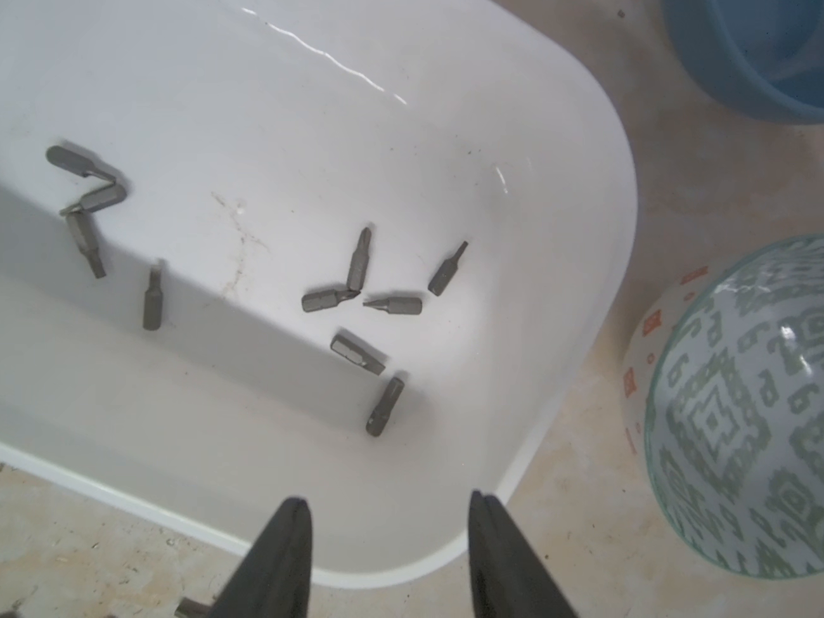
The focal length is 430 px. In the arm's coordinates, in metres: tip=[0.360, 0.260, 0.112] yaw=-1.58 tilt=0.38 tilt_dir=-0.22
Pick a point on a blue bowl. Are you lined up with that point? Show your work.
Blue bowl: at (714, 55)
Going straight down, the gripper lands at: (387, 356)
Offset right in the picture ≈ 0.110 m
Offset up in the picture ≈ 0.110 m
Picture right, in the arm's axes = (cos(yaw), sin(yaw)) = (cos(-1.58), sin(-1.58)) = (-0.009, -1.000)
Picture up, in the arm's axes = (-sin(yaw), cos(yaw)) = (1.000, -0.009)
Move = offset right × picture right + offset up × picture up = 0.110 × (-0.009, -1.000) + 0.110 × (1.000, -0.009) = (0.109, -0.111) m
Target = tip + move = (0.360, 0.260) + (0.109, -0.111) = (0.469, 0.149) m
Distance to move = √(0.109² + (-0.111)²) = 0.156 m
Lined up (within 0.02 m)? 0.156 ≥ 0.02, so no
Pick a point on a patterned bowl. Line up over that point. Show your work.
Patterned bowl: at (642, 354)
Going straight down, the gripper lands at: (387, 356)
Offset right in the picture ≈ 0.090 m
Offset up in the picture ≈ 0.012 m
Picture right, in the arm's axes = (cos(yaw), sin(yaw)) = (cos(-1.58), sin(-1.58)) = (-0.009, -1.000)
Picture up, in the arm's axes = (-sin(yaw), cos(yaw)) = (1.000, -0.009)
Move = offset right × picture right + offset up × picture up = 0.090 × (-0.009, -1.000) + 0.012 × (1.000, -0.009) = (0.011, -0.090) m
Target = tip + move = (0.360, 0.260) + (0.011, -0.090) = (0.371, 0.170) m
Distance to move = √(0.011² + (-0.090)²) = 0.091 m
Lined up to begin with (within 0.02 m)? 0.091 ≥ 0.02, so no
